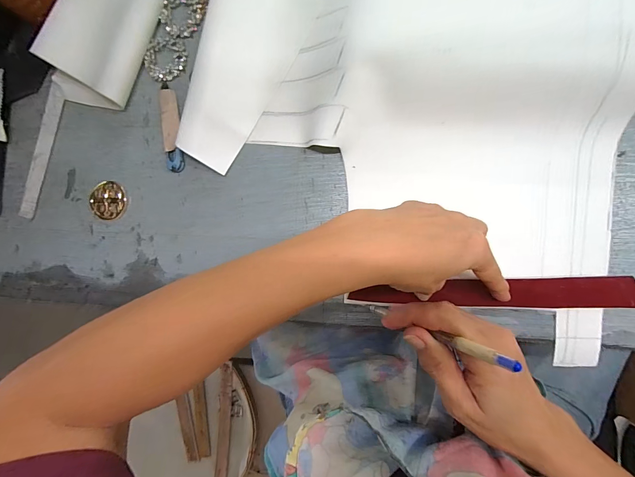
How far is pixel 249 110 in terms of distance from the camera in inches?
13.36

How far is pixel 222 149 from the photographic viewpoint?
0.341 metres

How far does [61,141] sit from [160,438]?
0.547 m

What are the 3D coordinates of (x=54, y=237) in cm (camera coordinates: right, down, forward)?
(-31.9, -0.2, 38.8)

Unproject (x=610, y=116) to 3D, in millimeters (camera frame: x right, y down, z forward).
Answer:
(257, -107, 265)

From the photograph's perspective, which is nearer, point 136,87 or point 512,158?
point 512,158

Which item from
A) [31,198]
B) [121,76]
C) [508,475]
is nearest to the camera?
[508,475]

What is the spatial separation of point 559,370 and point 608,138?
27.9 cm

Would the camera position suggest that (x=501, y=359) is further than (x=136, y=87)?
No

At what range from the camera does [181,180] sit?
0.359m

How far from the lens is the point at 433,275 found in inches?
8.31

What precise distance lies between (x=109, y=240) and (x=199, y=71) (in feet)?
0.721

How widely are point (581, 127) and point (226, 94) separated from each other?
0.346 m

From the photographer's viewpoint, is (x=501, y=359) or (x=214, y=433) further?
(x=214, y=433)

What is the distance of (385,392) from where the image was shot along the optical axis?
33.8 cm

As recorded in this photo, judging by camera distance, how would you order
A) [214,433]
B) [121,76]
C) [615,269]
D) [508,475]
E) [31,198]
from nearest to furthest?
[508,475] < [615,269] < [121,76] < [31,198] < [214,433]

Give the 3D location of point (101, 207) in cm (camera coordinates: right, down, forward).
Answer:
(-25.2, -3.7, 37.1)

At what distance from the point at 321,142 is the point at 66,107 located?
323mm

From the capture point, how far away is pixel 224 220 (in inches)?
13.69

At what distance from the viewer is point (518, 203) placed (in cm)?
29.7

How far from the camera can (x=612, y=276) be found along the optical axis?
276 mm

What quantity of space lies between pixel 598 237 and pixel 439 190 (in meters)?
0.146

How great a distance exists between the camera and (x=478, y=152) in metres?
0.303
